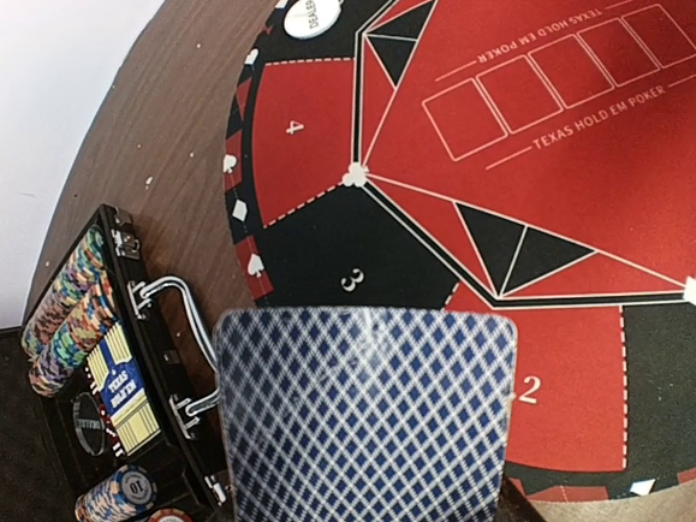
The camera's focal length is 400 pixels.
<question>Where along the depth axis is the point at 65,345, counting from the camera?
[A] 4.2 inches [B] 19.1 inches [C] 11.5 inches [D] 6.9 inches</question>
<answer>C</answer>
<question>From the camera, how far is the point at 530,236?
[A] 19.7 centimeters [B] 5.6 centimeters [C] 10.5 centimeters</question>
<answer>A</answer>
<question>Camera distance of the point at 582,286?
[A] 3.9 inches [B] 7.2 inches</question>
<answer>B</answer>
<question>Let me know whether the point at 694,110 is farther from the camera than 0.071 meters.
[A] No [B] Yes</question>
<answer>B</answer>
